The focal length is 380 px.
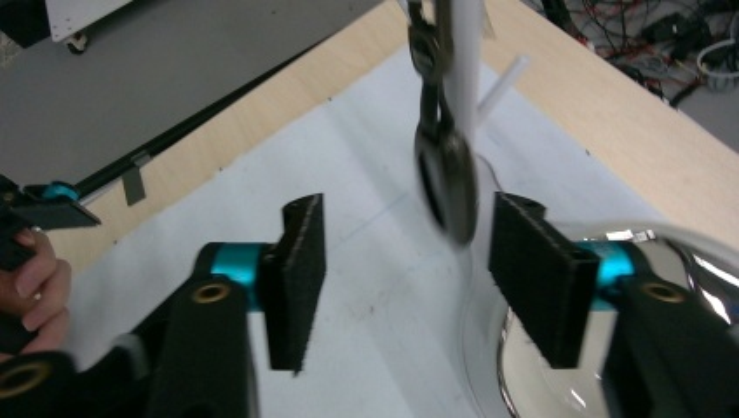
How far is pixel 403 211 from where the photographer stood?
0.30 metres

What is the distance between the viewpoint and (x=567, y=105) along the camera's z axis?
312 millimetres

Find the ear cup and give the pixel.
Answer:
[447, 182]

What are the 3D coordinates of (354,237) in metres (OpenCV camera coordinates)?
(-0.011, 0.023, 0.306)

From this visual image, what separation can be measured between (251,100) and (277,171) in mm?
111

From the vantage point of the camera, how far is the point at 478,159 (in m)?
0.30

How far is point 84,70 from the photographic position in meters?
1.38

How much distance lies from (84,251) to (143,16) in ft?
4.71

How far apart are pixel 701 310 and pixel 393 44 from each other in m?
0.38

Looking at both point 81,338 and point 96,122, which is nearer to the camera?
point 81,338

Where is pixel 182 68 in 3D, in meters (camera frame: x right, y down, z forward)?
(-0.631, -0.480, 1.278)

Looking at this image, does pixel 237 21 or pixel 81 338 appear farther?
pixel 237 21

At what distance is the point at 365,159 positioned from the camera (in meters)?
0.33

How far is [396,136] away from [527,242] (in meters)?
0.26

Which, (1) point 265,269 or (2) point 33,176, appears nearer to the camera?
(1) point 265,269

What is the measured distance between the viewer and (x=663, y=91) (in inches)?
39.03

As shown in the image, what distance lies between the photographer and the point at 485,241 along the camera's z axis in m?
0.27

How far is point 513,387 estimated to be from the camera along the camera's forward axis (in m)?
0.22
